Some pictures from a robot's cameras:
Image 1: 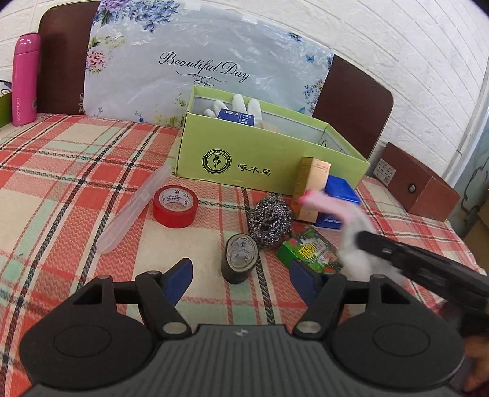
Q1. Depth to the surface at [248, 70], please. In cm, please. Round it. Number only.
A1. 38

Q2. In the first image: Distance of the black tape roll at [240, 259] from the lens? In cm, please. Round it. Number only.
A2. 19

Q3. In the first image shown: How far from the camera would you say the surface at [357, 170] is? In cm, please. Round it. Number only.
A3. 31

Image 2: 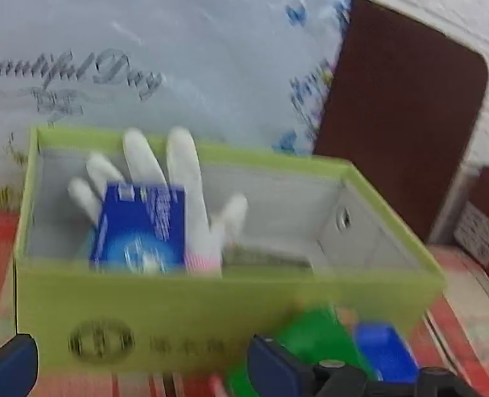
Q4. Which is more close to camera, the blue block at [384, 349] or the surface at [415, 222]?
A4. blue block at [384, 349]

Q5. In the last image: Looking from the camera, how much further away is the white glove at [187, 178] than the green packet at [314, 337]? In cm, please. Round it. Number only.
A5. 13

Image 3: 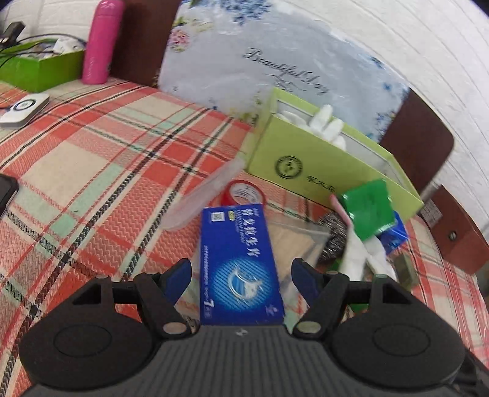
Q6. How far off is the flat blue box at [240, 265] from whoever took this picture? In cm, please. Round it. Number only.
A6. 15

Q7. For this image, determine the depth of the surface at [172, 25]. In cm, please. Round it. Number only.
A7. 33

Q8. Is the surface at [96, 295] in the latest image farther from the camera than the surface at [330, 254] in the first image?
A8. no

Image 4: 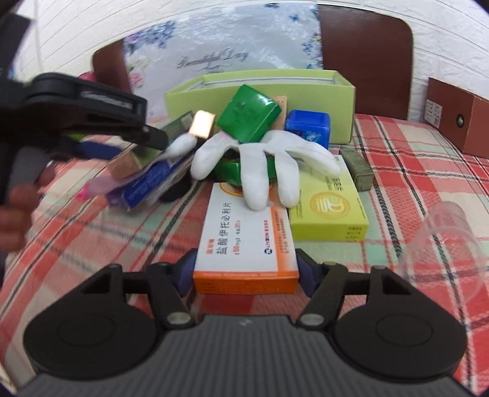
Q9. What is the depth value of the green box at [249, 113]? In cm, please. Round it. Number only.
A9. 25

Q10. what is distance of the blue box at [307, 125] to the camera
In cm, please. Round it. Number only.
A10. 25

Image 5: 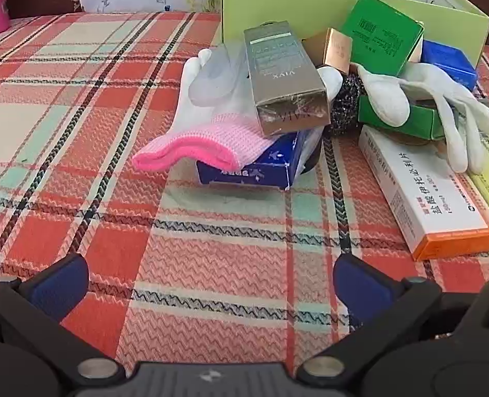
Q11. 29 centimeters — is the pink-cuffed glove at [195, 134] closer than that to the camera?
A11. yes

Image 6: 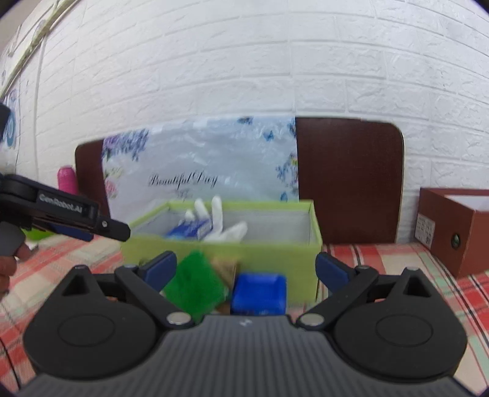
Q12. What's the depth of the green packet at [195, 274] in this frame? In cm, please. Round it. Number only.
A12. 22

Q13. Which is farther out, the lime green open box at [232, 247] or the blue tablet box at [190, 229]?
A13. blue tablet box

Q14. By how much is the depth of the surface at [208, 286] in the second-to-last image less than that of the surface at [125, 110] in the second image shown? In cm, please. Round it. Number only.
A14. 19

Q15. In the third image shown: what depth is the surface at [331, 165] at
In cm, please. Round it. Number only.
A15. 27

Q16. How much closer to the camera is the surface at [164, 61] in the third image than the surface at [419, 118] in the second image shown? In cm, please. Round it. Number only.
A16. 10

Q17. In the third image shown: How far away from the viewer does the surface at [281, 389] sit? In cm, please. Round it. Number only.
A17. 4

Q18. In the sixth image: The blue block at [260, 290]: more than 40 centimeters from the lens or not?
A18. no

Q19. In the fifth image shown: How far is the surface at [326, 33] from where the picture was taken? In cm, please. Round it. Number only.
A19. 26

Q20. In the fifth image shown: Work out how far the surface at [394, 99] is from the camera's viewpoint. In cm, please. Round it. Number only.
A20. 24

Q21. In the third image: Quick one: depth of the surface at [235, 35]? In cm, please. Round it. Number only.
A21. 33

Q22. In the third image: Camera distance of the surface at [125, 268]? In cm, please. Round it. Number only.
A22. 15

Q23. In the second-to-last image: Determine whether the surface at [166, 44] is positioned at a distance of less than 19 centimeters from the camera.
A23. no

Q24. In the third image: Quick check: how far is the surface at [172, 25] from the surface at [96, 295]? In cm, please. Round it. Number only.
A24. 47

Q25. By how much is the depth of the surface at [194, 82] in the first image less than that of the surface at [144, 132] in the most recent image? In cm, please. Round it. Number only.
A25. 9

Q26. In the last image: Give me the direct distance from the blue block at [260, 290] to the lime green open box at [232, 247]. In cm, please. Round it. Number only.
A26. 6

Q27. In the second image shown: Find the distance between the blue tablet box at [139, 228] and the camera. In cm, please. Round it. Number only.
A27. 29

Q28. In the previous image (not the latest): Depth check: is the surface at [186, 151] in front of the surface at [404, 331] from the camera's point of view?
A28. no

